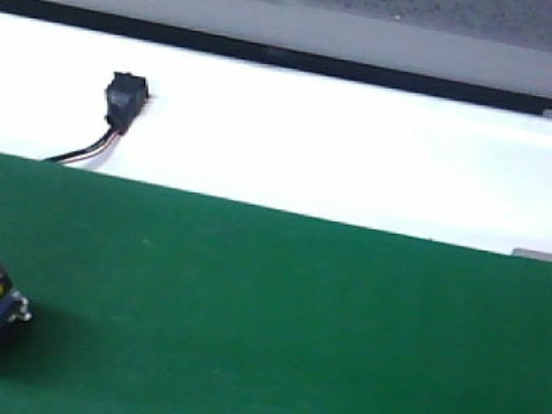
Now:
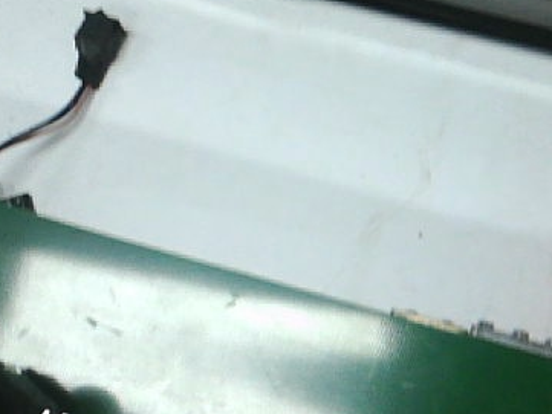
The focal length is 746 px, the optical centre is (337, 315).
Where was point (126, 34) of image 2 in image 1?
[148, 95]
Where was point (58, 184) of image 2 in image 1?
hidden
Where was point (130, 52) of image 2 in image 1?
[153, 109]
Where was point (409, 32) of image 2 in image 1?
[395, 97]
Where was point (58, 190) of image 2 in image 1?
hidden
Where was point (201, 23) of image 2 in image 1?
[215, 91]
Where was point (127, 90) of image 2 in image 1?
[150, 137]
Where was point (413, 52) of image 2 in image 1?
[401, 110]
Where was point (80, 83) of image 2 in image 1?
[108, 127]
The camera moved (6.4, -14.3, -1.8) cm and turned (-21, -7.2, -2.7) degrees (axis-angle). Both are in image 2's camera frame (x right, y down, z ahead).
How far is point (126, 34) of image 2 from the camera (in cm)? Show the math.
Same point in image 1: (148, 95)
Lens distortion: small
With the camera's turn undone = (148, 95) rotated by (21, 7.2, 2.7) degrees = (237, -254)
Disparity in y = -254 − 34 = -288 px
Pixels from centre = -254 − 315 = -569 px
Depth = (focal length × move down − pixels from centre × move ahead) ÷ disparity = (746 × (-14.3) − (-569) × (-1.8)) ÷ (-288) = (-10667.8 − 1024.2) ÷ (-288) = -11692 ÷ (-288) = 40.6 cm
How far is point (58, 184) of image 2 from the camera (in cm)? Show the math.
Same point in image 1: hidden, so can't triangulate
Depth by eye ≈ 39.7 cm
